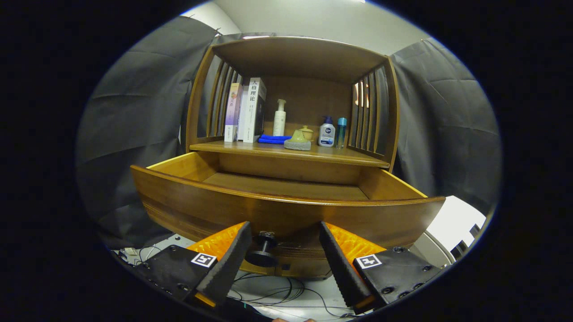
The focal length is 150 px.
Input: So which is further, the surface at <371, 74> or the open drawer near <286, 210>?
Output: surface at <371, 74>
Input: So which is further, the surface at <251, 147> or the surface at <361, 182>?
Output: surface at <361, 182>
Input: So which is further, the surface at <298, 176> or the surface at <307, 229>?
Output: surface at <298, 176>
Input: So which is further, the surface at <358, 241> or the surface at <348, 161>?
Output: surface at <348, 161>
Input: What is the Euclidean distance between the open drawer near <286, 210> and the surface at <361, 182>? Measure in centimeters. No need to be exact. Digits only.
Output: 37
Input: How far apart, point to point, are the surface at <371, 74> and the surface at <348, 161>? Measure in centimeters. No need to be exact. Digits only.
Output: 42
